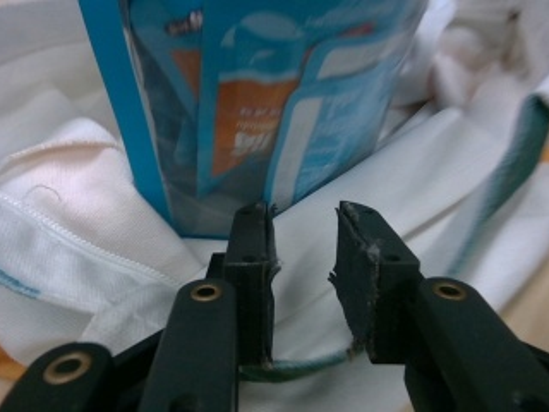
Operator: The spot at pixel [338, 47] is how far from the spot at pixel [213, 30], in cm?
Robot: 3.7
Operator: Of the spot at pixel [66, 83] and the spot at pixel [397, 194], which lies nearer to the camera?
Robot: spot at pixel [397, 194]
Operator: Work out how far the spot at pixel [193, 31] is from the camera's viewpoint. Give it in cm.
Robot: 9.8
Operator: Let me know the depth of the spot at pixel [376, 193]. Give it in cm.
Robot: 14.9
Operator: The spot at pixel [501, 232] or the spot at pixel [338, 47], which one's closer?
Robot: spot at pixel [338, 47]
